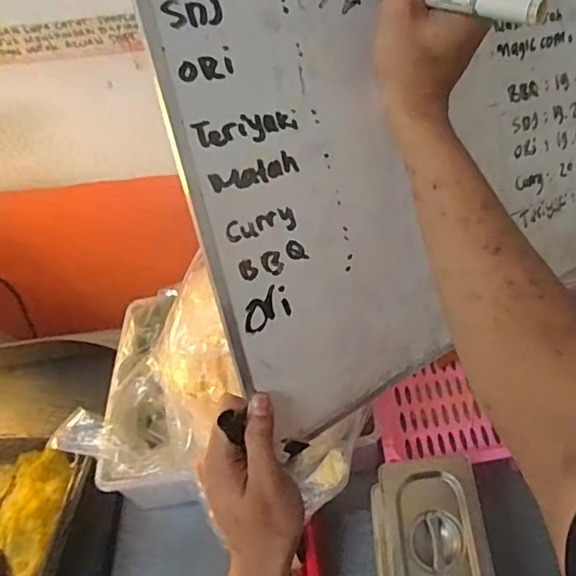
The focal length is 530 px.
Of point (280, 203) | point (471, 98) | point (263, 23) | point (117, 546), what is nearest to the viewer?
point (263, 23)

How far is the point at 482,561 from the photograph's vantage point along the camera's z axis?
587mm

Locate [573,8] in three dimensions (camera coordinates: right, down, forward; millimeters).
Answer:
(277, -271, 458)

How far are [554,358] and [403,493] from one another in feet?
1.252

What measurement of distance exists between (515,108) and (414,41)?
0.190 metres

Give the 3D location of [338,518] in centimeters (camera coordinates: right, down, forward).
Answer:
(7.3, 29.9, 73.4)

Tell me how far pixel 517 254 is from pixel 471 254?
3.0cm

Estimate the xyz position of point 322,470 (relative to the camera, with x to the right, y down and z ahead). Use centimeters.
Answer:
(4.7, 21.4, 66.1)

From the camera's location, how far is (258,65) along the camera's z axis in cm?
33.0

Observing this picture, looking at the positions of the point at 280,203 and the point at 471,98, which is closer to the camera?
the point at 280,203

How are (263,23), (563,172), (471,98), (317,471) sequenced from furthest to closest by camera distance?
(317,471)
(563,172)
(471,98)
(263,23)

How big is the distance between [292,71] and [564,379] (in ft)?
0.861

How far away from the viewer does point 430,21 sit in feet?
1.020

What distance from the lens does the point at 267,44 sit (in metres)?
0.330

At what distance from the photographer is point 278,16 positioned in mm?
328

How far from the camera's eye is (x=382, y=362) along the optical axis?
446 mm

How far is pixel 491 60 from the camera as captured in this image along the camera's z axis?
428mm

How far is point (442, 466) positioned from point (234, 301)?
1.361ft

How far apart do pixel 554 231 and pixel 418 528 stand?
371 mm

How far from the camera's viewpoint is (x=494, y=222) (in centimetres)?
33.6

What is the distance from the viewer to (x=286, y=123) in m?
0.351

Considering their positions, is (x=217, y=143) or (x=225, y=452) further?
(x=225, y=452)
